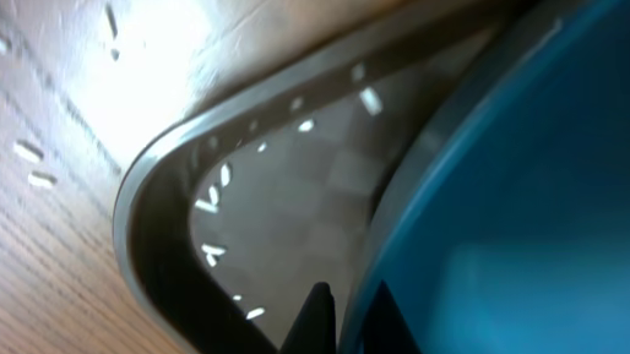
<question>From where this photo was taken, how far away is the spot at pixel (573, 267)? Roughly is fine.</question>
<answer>About 10cm.</answer>
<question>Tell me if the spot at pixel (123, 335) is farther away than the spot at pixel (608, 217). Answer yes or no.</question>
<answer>Yes.</answer>
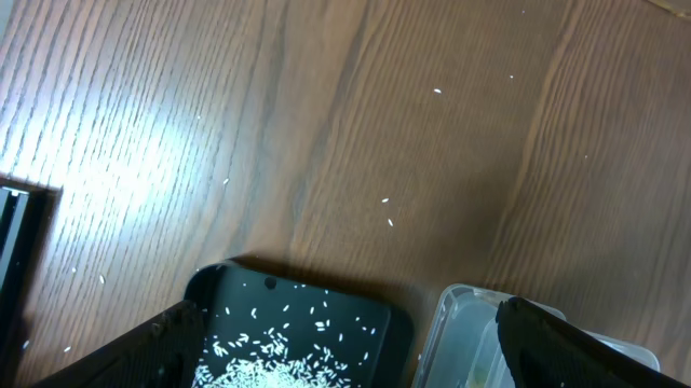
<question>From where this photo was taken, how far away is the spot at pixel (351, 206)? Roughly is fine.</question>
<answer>About 32cm.</answer>
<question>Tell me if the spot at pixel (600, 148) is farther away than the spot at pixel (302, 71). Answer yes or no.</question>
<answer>Yes.</answer>
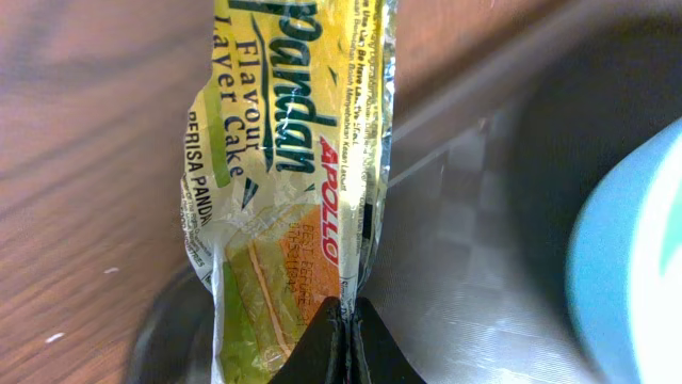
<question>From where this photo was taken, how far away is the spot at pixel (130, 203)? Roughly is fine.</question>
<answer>About 13cm.</answer>
